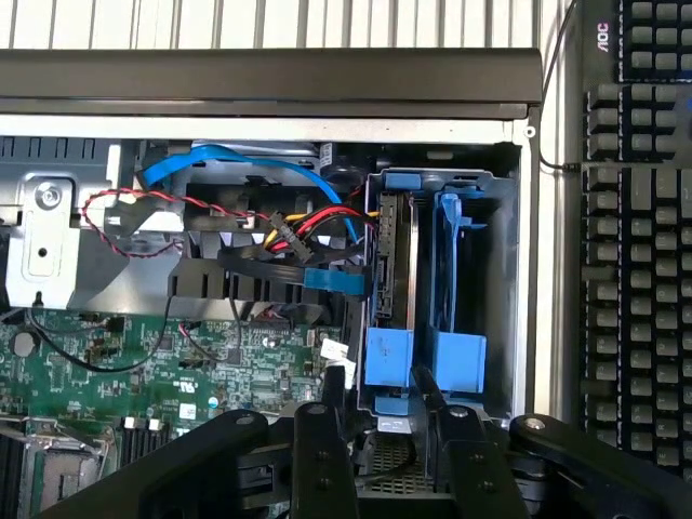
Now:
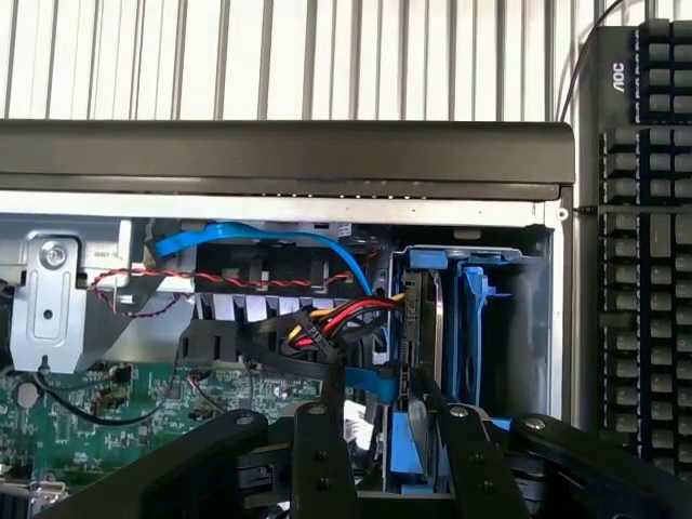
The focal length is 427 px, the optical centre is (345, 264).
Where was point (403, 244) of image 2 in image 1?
[380, 169]
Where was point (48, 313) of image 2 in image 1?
[42, 251]
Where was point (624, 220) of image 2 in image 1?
[606, 173]
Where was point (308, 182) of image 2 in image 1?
[287, 103]
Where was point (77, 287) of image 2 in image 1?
[71, 226]
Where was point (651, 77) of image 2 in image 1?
[634, 34]
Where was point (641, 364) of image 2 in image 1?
[622, 316]
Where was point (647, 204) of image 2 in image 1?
[629, 161]
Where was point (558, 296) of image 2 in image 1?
[525, 210]
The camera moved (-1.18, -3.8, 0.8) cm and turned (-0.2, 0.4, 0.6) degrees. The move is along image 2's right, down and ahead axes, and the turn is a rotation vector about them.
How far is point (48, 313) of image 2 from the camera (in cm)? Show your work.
In image 1: (42, 251)
Lens distortion: small
Corrected for the turn = (42, 251) rotated by (0.2, -0.4, -0.6) degrees = (37, 253)
Parallax in y = 253 − 313 = -60 px
Pixels from centre = 253 − 264 = -11 px
Depth = (focal length × move down − pixels from centre × move ahead) / parallax = (427 × (-3.8) − (-11) × 0.8) / (-60) = (-1622.6 − (-8.8)) / (-60) = -1613.8 / (-60) = 26.9 cm
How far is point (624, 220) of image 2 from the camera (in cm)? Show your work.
In image 1: (606, 173)
Lens distortion: small
Corrected for the turn = (606, 173) rotated by (0.2, -0.4, -0.6) degrees = (601, 169)
Parallax in y = 169 − 220 = -51 px
Pixels from centre = 169 − 264 = -95 px
Depth = (focal length × move down − pixels from centre × move ahead) / parallax = (427 × (-3.8) − (-95) × 0.8) / (-51) = (-1622.6 − (-76)) / (-51) = -1546.6 / (-51) = 30.3 cm
